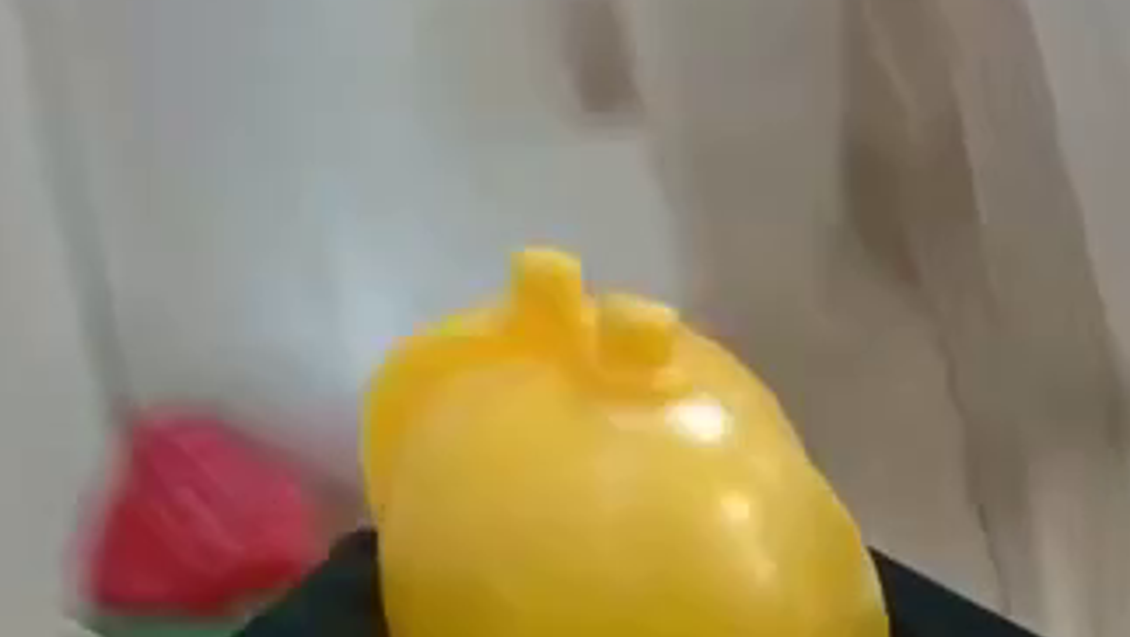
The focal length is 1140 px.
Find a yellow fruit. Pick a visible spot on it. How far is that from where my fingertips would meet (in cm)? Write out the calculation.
Where the fingertips would meet: pixel (629, 596), depth ≈ 10.9 cm
Yellow fruit: pixel (638, 631), depth ≈ 7.8 cm
Forward = object depth − fingertip depth = 7.8 − 10.9 = -3.1 cm
Right of the fingertips ≈ -0.2 cm
Down from the fingertips ≈ -0.3 cm
Distance = √(forward² + right² + down²) = √((-3.1)² + (-0.2)² + (-0.3)²) = 3.1 cm
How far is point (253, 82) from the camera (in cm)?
16.9
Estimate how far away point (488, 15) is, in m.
0.166
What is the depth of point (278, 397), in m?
0.170
